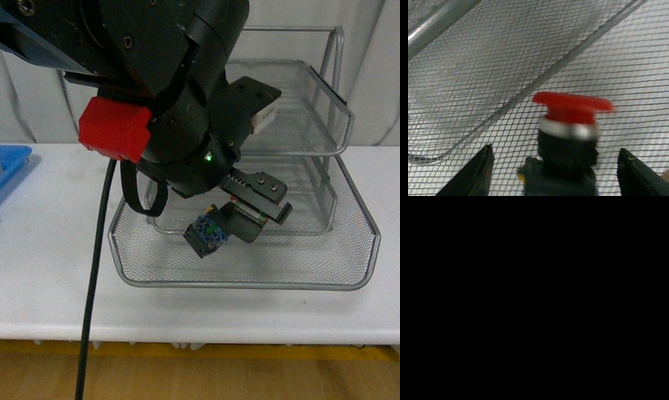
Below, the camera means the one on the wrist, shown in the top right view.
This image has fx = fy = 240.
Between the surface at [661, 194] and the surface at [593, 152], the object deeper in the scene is the surface at [593, 152].
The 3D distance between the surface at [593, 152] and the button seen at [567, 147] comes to 1.3 cm.
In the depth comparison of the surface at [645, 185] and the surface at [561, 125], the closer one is the surface at [645, 185].
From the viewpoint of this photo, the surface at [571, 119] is 10.6 cm away.
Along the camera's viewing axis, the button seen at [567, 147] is 10.3 cm out.
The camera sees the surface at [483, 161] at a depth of 8.7 cm.
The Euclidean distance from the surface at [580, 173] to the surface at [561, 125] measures 2.2 cm.
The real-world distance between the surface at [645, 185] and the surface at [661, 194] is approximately 0.6 cm.
